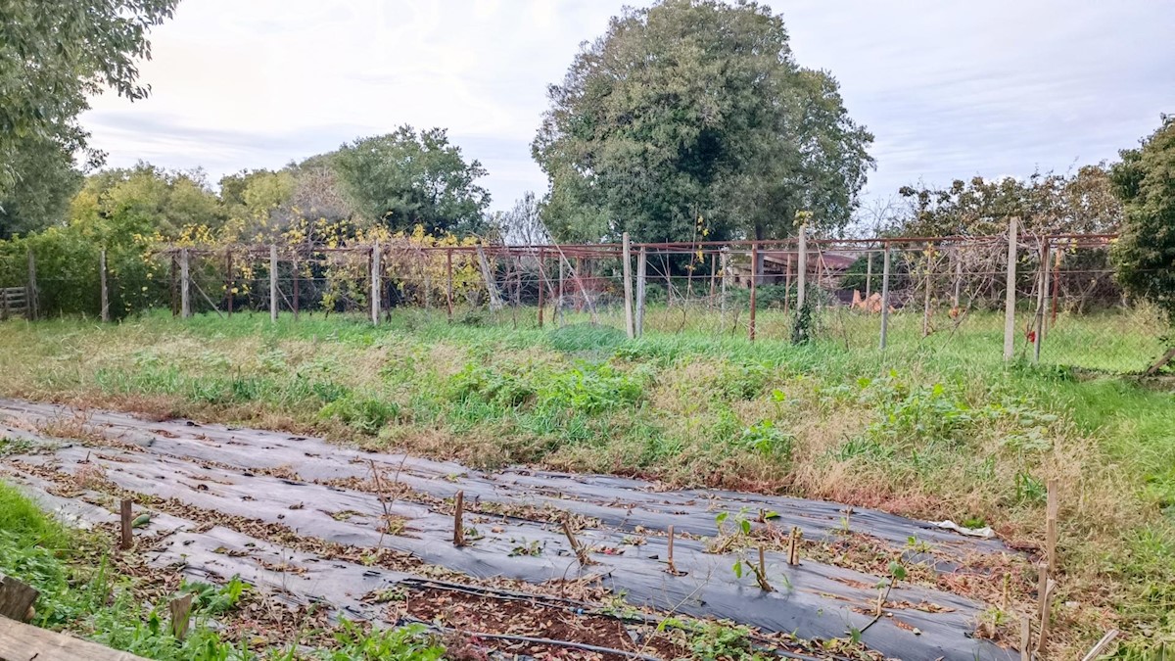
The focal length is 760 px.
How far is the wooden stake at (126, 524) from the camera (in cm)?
431.2
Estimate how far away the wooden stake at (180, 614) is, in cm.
280.7
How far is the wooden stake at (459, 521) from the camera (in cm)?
457.8
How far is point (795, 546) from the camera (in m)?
4.273
